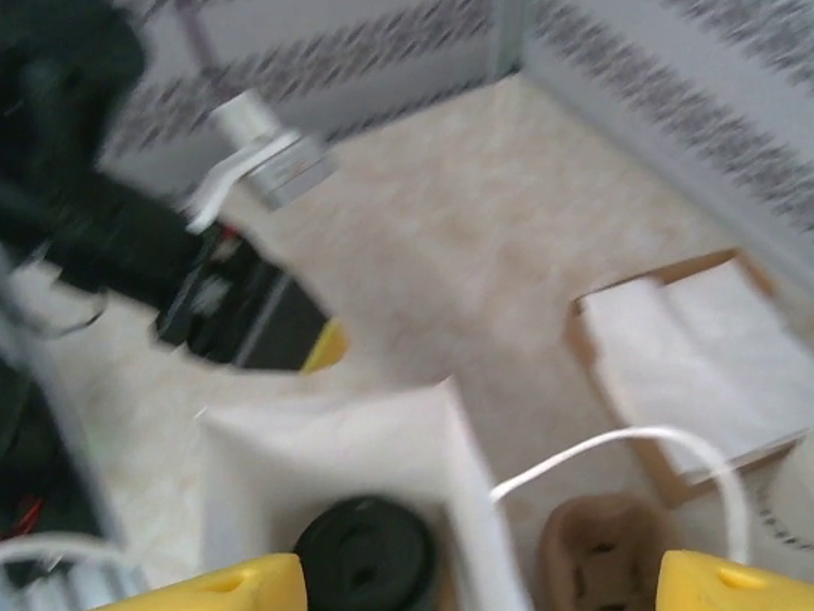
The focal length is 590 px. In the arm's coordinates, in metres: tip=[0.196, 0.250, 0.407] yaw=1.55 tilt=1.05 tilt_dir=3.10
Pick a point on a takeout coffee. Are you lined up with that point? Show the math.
Takeout coffee: at (367, 568)
Going straight down, the gripper lands: below the image
Error right in the image ~ -0.052 m
Error up in the image ~ 0.065 m
Image right, in the arm's axes = (cos(yaw), sin(yaw)) = (cos(1.55), sin(1.55)) = (0.021, 1.000)
Image up, in the arm's axes = (-sin(yaw), cos(yaw)) = (-1.000, 0.021)
Move = error right * image right + error up * image up = -0.052 * (0.021, 1.000) + 0.065 * (-1.000, 0.021) = (-0.066, -0.051) m
Goal = tip + move = (0.196, 0.250) + (-0.066, -0.051) = (0.130, 0.199) m
Length of the move = sqrt((-0.066)**2 + (-0.051)**2) = 0.083 m
Lined up (within 0.02 m)? 0.083 >= 0.02, so no
